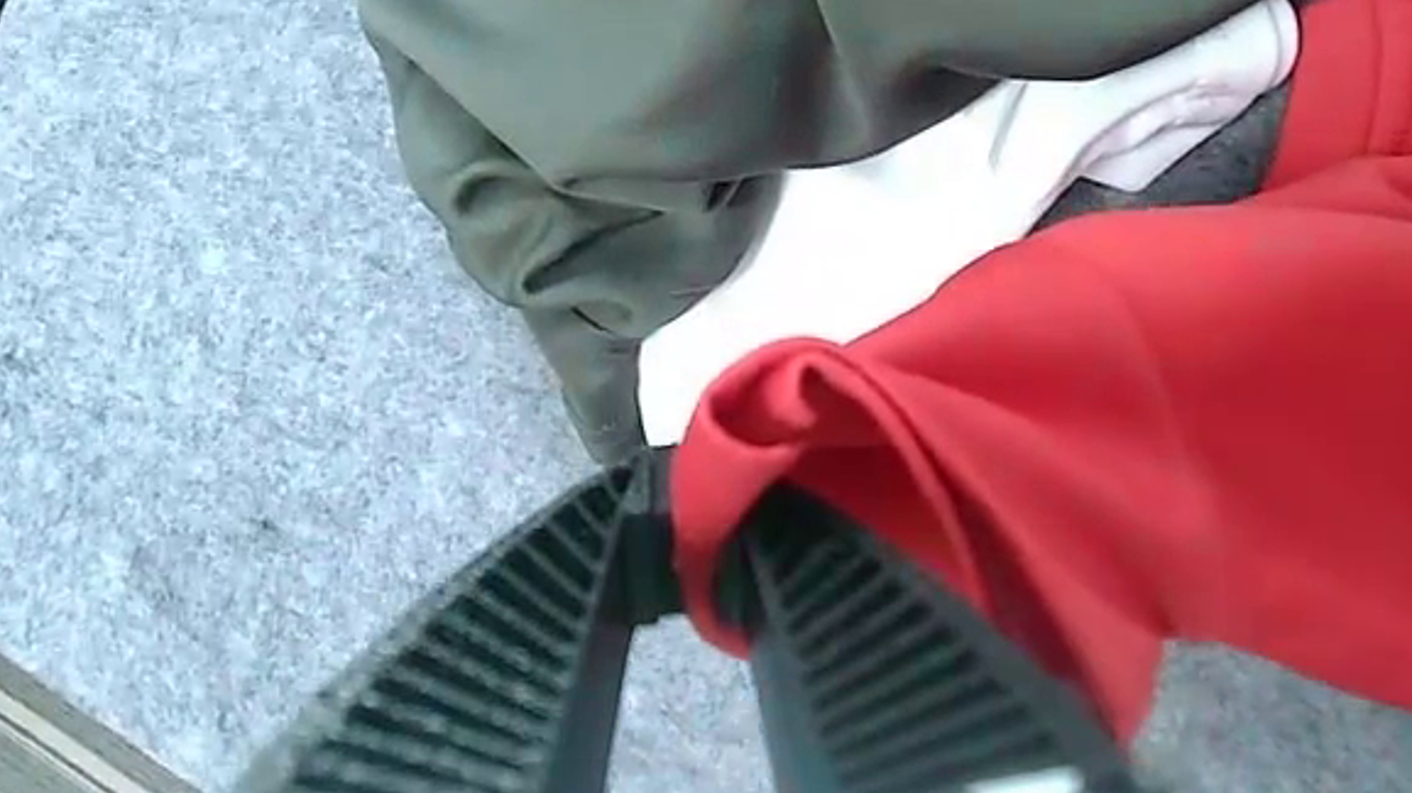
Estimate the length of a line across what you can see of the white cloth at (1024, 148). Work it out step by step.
Real size ~ 15.8 cm
Edges: (640, 357), (1290, 5)
Size in the image = sqrt((1290 - 640)**2 + (357 - 5)**2) = 739 px
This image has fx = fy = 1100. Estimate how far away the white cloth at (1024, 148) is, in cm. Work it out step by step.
Depth = focal length * real size / size in the image = 1100 * 15.8 / 739 = 23.5 cm
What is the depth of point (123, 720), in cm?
32.0
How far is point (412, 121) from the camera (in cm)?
25.8
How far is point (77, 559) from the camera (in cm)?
33.1
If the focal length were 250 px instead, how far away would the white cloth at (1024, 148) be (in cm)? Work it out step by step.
Depth = focal length * real size / size in the image = 250 * 15.8 / 739 = 5.3 cm
